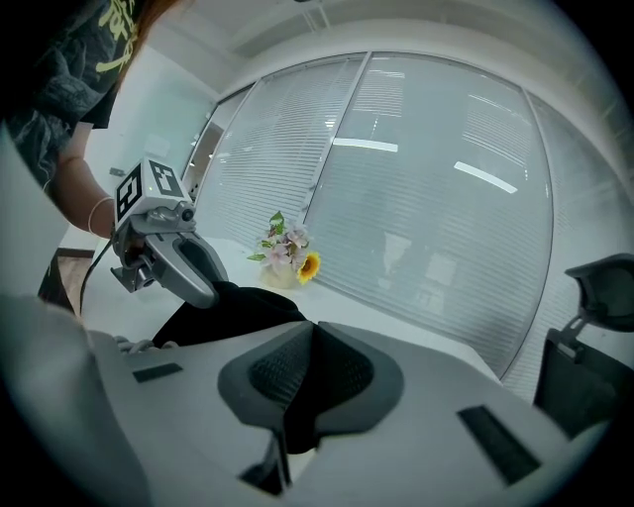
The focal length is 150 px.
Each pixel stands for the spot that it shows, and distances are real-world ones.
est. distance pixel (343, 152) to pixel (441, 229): 50 centimeters
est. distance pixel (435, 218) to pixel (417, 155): 26 centimeters
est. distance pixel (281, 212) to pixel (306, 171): 22 centimeters
